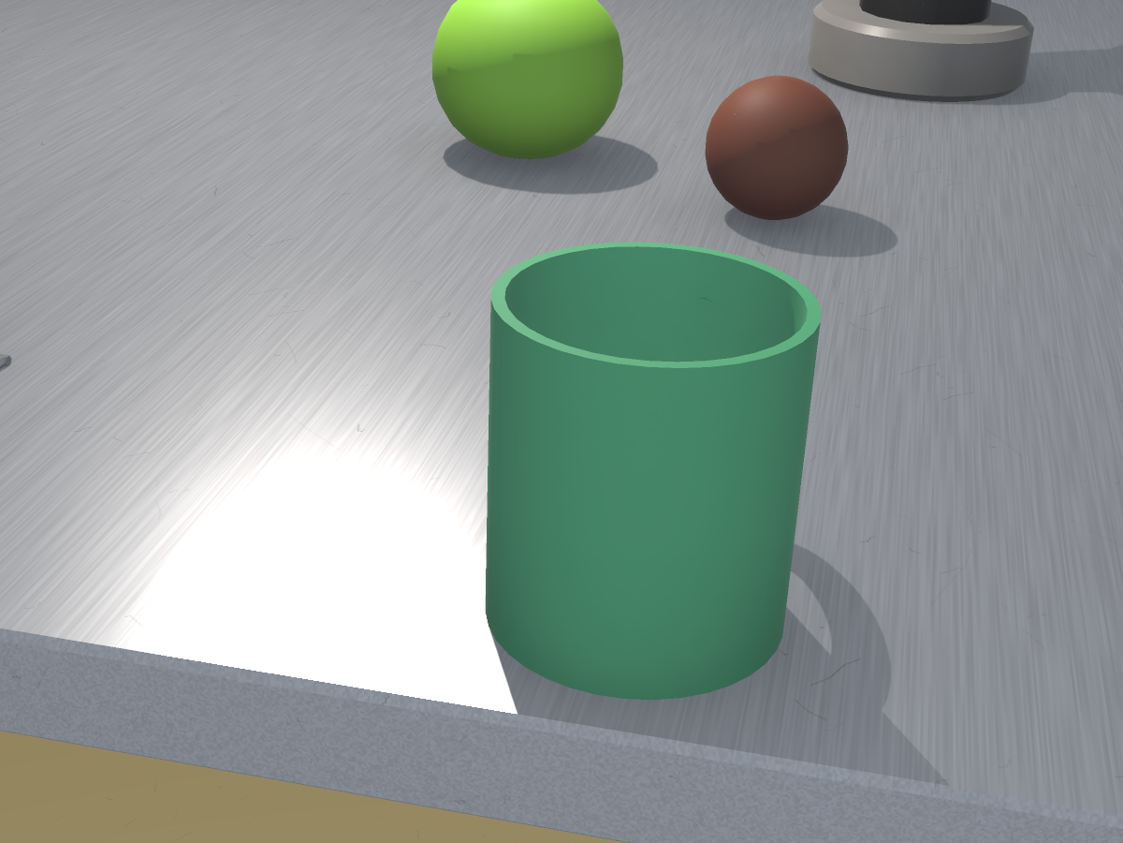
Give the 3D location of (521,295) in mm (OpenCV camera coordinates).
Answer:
(-9, -29, 358)

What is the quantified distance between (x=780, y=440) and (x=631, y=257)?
0.067 metres

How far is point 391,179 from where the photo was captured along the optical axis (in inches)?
26.25

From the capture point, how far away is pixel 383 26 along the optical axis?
92.1 cm

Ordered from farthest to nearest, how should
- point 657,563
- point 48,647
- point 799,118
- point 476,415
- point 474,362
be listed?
point 799,118 > point 474,362 > point 476,415 > point 48,647 > point 657,563

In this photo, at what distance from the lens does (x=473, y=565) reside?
0.394 metres

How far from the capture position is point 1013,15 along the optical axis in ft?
2.776

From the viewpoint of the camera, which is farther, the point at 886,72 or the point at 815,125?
the point at 886,72

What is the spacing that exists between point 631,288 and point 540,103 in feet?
0.980

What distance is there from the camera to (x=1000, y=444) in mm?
465

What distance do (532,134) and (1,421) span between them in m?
0.287

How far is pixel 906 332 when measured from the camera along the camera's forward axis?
1.766ft

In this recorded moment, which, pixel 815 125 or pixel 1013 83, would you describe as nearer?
pixel 815 125

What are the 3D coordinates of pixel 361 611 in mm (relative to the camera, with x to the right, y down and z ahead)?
(-47, 45, 373)

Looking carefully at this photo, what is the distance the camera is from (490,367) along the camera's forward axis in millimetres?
344

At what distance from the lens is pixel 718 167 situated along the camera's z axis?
618 millimetres

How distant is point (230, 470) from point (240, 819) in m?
1.297
